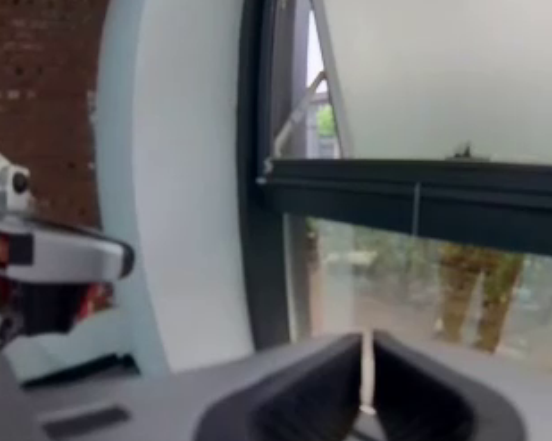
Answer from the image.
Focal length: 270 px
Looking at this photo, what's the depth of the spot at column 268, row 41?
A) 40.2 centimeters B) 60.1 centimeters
B)

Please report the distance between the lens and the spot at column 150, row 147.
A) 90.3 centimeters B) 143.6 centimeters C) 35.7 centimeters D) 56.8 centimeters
D)

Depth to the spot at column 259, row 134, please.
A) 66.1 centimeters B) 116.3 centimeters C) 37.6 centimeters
A)

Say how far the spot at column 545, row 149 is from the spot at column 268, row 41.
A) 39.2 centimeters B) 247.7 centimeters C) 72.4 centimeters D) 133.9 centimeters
C)

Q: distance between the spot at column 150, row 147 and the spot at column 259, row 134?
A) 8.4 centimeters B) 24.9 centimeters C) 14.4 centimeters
B)

